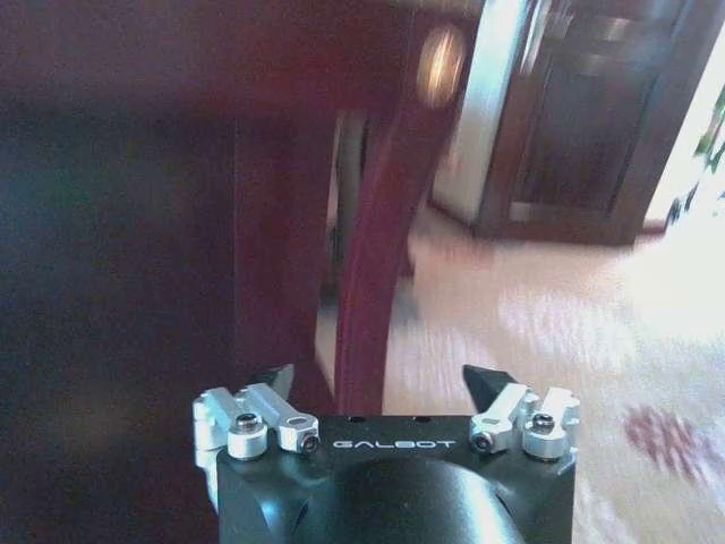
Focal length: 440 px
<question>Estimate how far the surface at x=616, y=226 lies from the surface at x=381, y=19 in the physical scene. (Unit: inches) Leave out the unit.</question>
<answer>83.6</answer>
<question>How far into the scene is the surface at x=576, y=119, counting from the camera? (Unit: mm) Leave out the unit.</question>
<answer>1795</answer>
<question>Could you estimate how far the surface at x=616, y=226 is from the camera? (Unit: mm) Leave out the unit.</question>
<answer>2087</answer>
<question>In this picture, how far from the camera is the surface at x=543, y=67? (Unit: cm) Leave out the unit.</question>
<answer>168.3</answer>
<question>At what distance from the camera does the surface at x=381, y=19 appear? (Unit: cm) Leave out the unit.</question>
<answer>34.1</answer>
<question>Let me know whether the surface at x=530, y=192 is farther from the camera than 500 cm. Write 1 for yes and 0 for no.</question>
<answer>0</answer>
